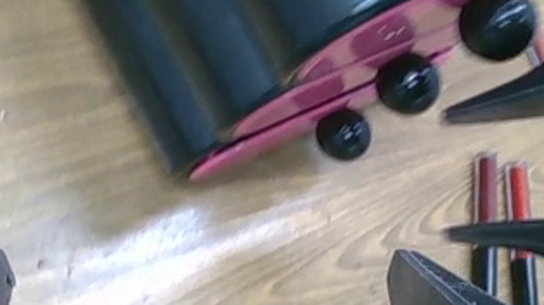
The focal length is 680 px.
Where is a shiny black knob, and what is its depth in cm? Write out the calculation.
Position in the image: (501, 18)
Edges: (459, 23), (536, 23)
Apparent size = 536 - 459 = 77 px
Real size: about 2.8 cm
Depth = focal length * real size / apparent size = 680 * 2.8 / 77 = 24.7 cm
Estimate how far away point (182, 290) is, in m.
0.345
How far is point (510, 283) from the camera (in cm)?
42.9
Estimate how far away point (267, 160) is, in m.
0.386
